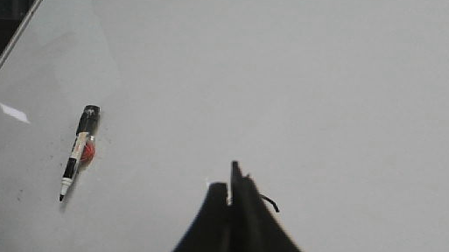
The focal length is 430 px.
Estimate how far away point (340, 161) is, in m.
0.444
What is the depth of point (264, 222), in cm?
8.9
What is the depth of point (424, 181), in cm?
39.8
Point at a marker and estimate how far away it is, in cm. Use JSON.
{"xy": [89, 118], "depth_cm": 62.9}
